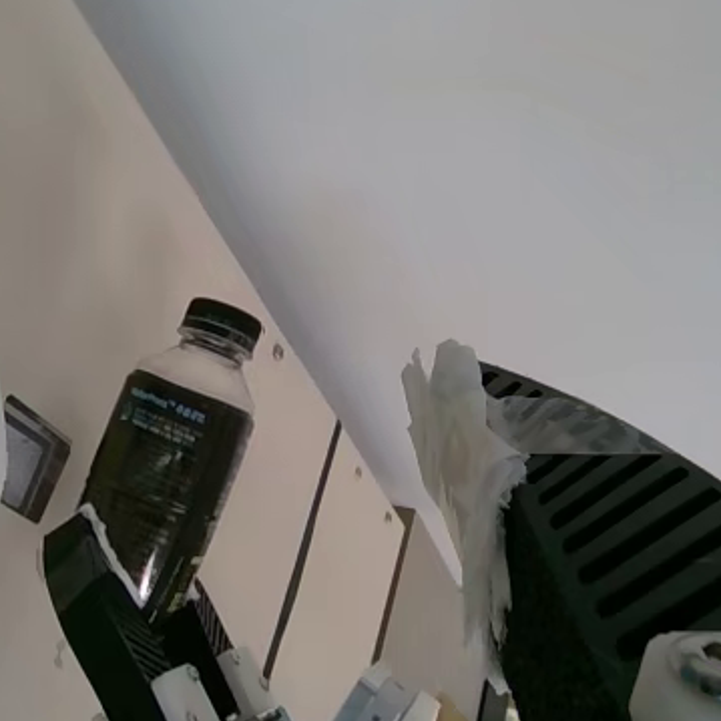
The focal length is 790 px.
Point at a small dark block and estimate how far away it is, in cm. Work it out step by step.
Location: (31, 460)
Edge pixels: (35, 521), (37, 414)
Apparent size = √((37 − 35)² + (521 − 414)²) = 107 px
Real size ≈ 6.2 cm
Depth = focal length × real size ÷ apparent size = 790 × 6.2 ÷ 107 = 45.8 cm
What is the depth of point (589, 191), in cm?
49.8
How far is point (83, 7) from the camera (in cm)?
49.0
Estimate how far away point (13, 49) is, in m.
0.399
